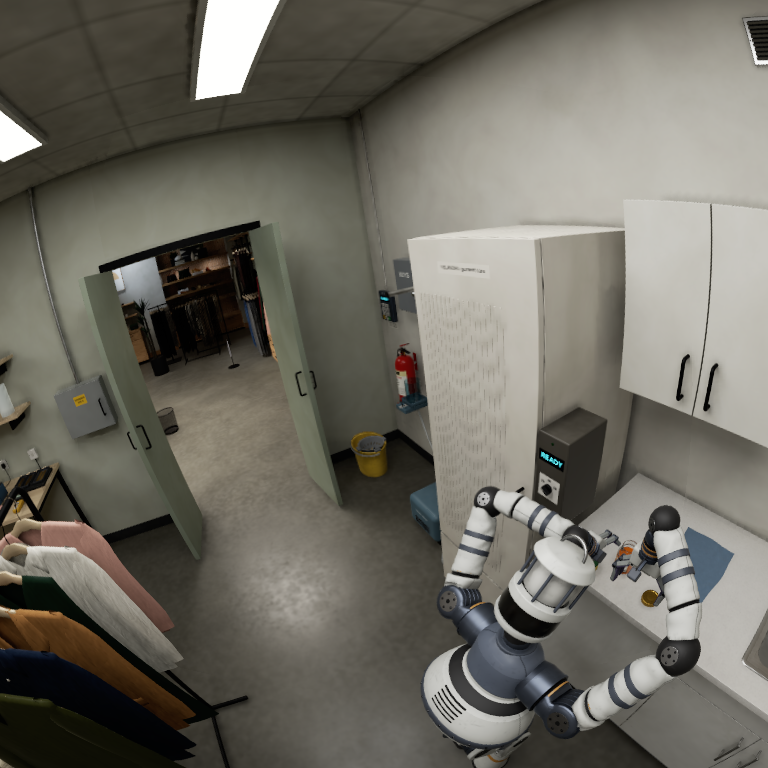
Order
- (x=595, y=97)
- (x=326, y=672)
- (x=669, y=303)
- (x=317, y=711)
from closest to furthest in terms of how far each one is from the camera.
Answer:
(x=669, y=303), (x=595, y=97), (x=317, y=711), (x=326, y=672)

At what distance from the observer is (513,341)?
1.066 meters

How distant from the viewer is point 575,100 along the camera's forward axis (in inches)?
42.99

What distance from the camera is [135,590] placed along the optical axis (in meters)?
0.980

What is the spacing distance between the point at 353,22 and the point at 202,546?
338.2cm

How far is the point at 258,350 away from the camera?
278.36 inches

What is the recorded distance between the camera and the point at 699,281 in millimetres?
746

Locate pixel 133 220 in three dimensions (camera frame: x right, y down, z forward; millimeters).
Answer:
(-1726, -1127, 2162)

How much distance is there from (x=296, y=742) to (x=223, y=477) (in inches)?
103.19

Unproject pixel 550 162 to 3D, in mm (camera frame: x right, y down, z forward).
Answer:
(682, -907, 1333)

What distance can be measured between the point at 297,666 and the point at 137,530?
2004 millimetres

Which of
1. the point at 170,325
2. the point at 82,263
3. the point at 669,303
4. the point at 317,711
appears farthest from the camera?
the point at 170,325

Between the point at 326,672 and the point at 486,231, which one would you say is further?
the point at 326,672

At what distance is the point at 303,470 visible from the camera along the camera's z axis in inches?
136.26

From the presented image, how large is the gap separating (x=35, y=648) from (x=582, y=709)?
1.239 metres

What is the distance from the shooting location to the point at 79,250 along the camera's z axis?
6.660ft

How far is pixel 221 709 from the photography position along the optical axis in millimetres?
1423

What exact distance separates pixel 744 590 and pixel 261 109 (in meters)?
3.370

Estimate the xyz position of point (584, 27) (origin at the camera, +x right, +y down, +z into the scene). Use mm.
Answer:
(736, -1308, 878)

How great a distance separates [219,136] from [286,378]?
188.6cm

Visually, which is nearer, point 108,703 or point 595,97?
point 108,703

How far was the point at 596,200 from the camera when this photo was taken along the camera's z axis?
1222 mm
